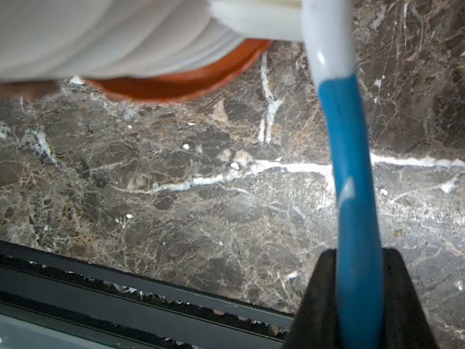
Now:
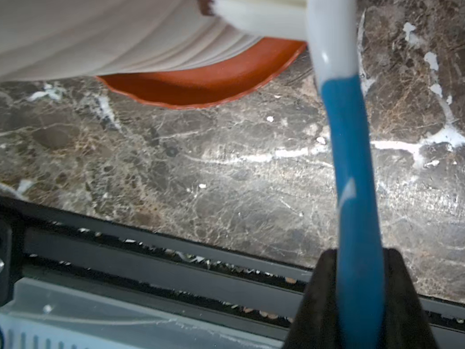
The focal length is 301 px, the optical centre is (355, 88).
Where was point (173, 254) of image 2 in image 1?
[109, 285]
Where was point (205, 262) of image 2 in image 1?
[138, 293]
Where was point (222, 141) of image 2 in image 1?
[144, 171]
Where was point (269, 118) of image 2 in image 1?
[185, 146]
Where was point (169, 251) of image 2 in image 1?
[106, 282]
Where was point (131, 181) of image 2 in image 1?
[67, 213]
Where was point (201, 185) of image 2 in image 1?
[128, 216]
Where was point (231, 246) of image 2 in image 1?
[158, 276]
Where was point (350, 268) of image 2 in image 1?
on the gripper
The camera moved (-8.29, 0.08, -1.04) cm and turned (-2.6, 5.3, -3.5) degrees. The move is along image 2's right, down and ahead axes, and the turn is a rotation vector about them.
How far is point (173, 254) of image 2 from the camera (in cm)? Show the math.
Same point in image 1: (109, 285)
Lens distortion: small, but non-square pixels can throw off triangulation
Depth ~ 23.7 cm
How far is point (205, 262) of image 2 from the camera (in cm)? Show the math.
Same point in image 1: (138, 293)
Lens distortion: small, but non-square pixels can throw off triangulation
Depth ~ 23.6 cm
